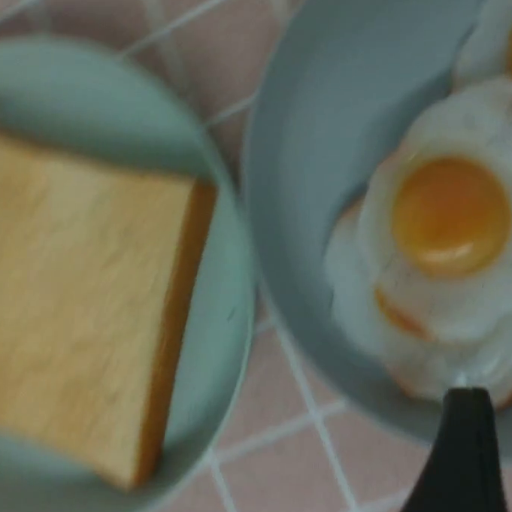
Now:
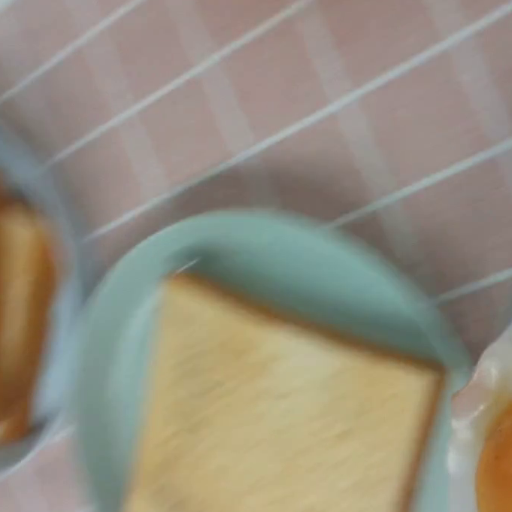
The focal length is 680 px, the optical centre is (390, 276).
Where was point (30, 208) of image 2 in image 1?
out of view
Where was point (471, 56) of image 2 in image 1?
out of view
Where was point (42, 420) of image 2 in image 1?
out of view
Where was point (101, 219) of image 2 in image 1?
out of view
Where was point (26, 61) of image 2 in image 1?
out of view
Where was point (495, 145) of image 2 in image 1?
out of view
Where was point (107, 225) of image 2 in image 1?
out of view
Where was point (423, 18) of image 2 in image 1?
out of view
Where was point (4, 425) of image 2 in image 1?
out of view
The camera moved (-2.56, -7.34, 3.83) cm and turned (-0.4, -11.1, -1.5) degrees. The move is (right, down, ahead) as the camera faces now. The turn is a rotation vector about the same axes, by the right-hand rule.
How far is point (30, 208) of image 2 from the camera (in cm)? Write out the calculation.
Same point in image 1: out of view, so can't triangulate
Depth ≈ 29.8 cm
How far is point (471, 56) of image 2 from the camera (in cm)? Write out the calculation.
Same point in image 1: out of view, so can't triangulate
Depth ≈ 22.3 cm
